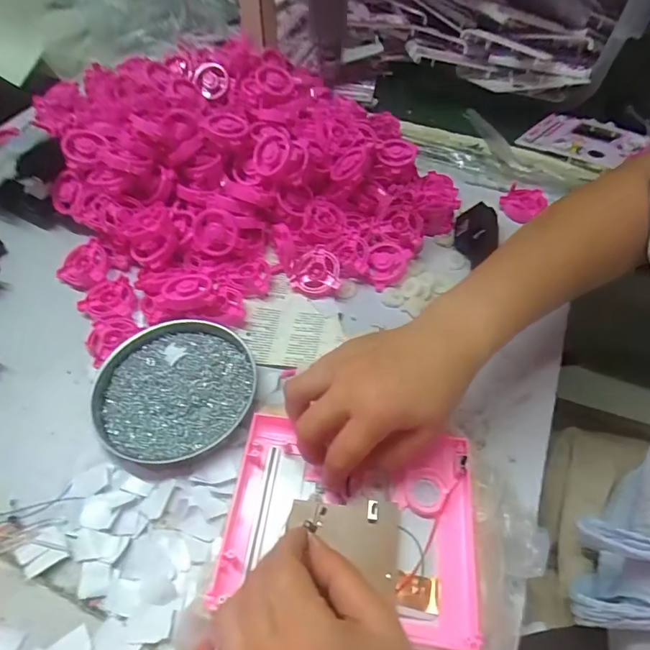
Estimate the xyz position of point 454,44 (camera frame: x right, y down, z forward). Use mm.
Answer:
(195, -423, 687)

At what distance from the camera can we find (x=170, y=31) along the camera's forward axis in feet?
2.54

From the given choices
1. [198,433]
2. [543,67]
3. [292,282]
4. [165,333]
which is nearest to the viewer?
[198,433]

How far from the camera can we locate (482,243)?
0.49 metres

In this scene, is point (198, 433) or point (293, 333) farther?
point (293, 333)

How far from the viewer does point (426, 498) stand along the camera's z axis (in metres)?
0.33

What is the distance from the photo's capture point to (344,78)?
690 mm

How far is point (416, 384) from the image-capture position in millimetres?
294

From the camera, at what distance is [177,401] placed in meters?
0.40

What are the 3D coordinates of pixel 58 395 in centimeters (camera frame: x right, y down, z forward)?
(-24.0, 6.4, 41.1)

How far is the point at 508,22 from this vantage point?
0.64 m

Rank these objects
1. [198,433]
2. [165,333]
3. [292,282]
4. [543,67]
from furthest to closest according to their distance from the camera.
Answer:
[543,67], [292,282], [165,333], [198,433]

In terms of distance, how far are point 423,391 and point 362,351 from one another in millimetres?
48

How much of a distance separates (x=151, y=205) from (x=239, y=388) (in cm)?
23.6

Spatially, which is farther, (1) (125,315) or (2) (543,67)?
(2) (543,67)

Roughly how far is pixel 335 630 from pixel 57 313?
40.6cm

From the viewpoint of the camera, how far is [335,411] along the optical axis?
292 millimetres

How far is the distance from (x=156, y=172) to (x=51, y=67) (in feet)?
1.59

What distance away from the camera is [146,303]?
460 millimetres

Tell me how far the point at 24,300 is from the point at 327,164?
357 mm

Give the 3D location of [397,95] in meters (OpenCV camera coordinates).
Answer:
(0.122, -0.383, 0.760)

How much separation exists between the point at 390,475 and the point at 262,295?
23.1 centimetres

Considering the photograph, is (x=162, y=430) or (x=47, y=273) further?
(x=47, y=273)
